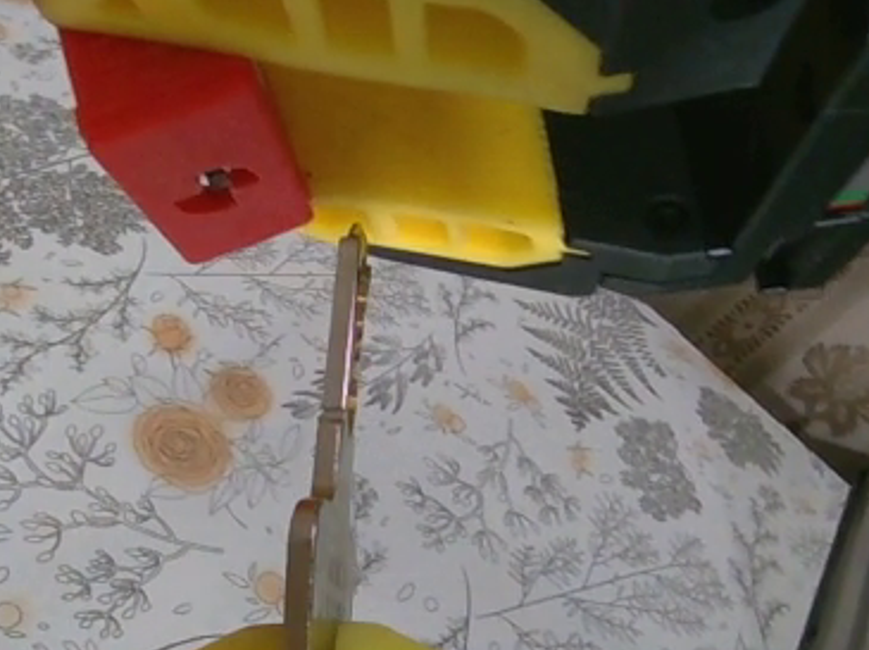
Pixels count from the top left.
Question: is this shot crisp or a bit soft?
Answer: a bit soft

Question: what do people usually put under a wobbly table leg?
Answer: folded paper or cardboard

Question: Width of the red padlock seen at column 182, row 151 please. (in mm) Just the number.
Answer: 20

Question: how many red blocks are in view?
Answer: one

Question: The keyhole seen at column 220, row 189 or the thin brass key seen at column 336, row 436, which one's closer?
Answer: thin brass key

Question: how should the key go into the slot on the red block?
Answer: line it up straight, push gently

